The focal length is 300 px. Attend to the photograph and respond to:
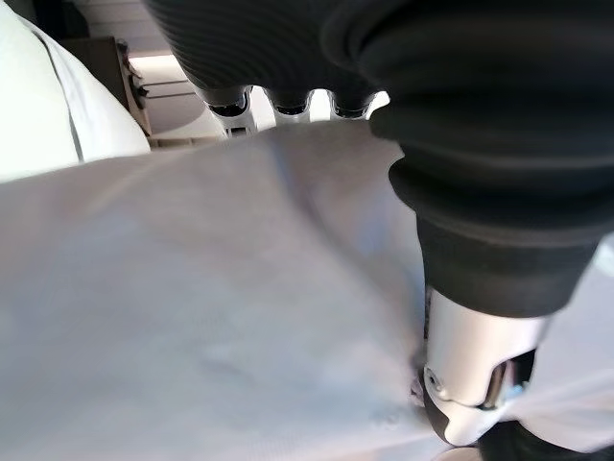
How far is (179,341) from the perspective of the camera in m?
0.106

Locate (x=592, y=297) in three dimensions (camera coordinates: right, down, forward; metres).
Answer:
(0.102, 0.018, 0.110)

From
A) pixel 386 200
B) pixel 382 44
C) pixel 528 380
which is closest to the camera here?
pixel 382 44

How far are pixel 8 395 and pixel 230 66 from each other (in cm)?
12.7

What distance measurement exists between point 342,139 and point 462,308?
75mm

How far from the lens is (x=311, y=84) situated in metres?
0.083

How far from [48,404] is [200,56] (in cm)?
11.9

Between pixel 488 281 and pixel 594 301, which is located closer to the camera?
pixel 488 281

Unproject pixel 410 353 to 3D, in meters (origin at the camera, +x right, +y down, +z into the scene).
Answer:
(0.033, 0.036, 0.102)

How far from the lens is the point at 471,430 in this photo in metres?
0.088

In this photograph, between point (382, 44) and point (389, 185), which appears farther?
point (389, 185)

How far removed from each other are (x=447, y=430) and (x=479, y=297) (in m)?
0.051

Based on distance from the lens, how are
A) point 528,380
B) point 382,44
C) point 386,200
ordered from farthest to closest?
point 386,200, point 528,380, point 382,44

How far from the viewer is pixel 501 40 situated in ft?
0.137

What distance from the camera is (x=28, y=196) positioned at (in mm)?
122

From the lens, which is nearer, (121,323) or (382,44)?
(382,44)

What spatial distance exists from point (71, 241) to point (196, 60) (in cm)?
8.9

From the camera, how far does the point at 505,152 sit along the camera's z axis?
1.84 inches

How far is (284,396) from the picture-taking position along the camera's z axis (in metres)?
0.099

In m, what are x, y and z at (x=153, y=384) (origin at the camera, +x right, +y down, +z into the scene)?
(-0.054, 0.046, 0.102)

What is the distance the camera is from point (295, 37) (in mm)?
65

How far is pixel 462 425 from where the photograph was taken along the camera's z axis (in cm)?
8.8

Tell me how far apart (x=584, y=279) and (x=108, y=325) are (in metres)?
0.173
